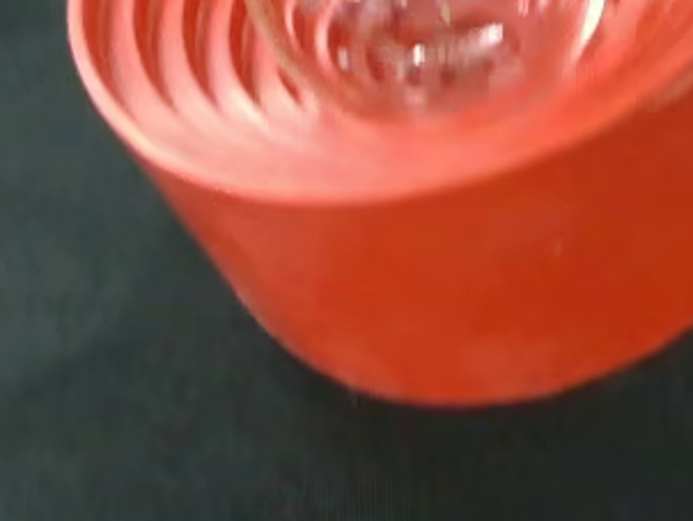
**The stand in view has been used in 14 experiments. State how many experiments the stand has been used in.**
14 experiments

**Are the camera and the point at (125, 519) separated by more than 81 mm? (Y/N)**
Y

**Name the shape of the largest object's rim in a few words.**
Round, like a circle

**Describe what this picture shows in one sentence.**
A blurry close-up shows a red, round stand with a ribbed inside on a dark surface, with a clear, rounded glass-like object sitting in it.

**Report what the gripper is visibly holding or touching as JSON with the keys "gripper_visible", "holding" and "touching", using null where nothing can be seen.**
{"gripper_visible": false, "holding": null, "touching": null}

